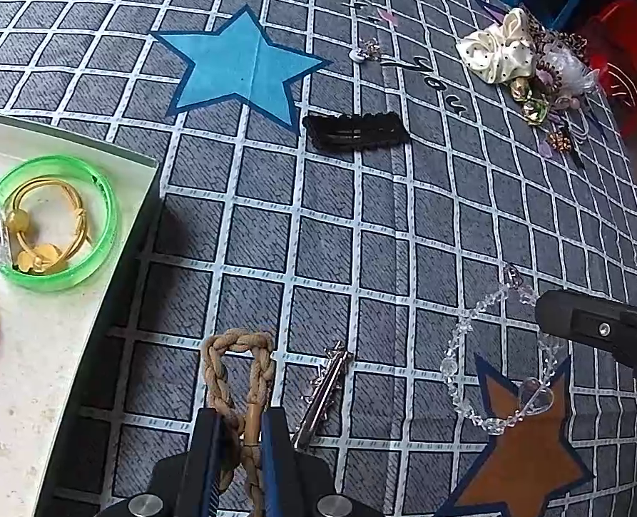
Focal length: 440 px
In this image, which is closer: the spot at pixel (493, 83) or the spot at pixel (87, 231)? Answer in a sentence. It's the spot at pixel (87, 231).
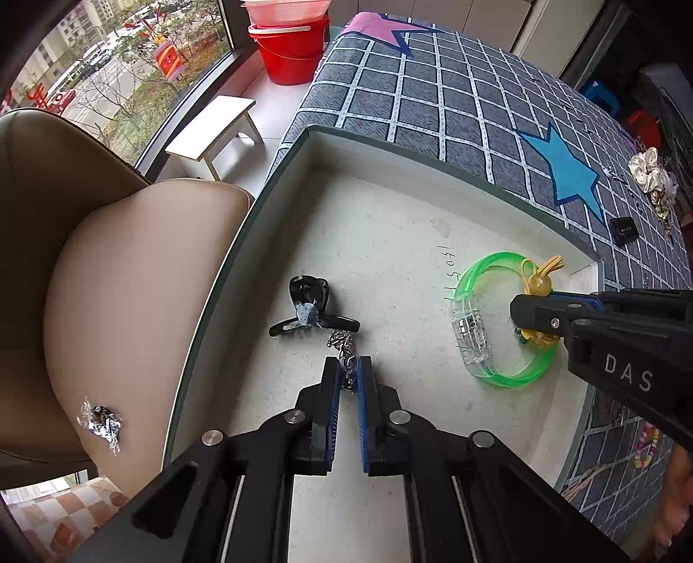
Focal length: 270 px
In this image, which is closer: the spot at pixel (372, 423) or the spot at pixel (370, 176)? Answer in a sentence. It's the spot at pixel (372, 423).
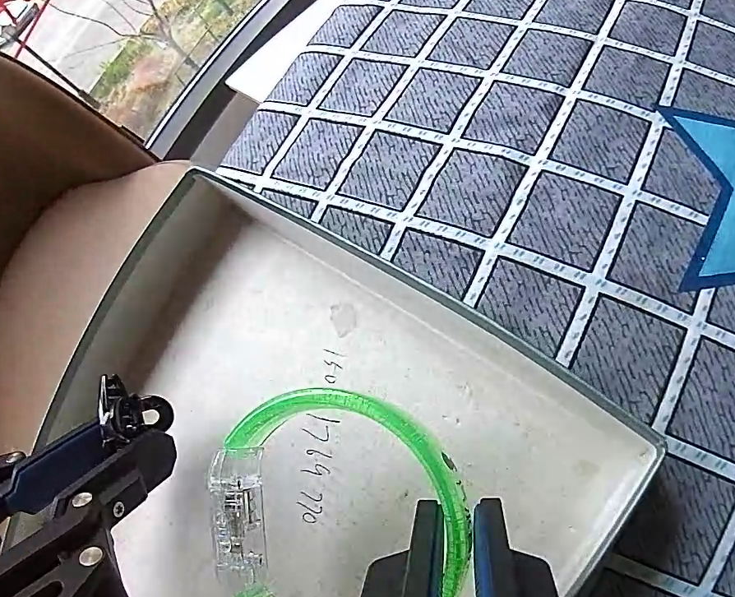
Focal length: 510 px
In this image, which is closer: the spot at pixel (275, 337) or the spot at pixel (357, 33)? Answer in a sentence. It's the spot at pixel (275, 337).
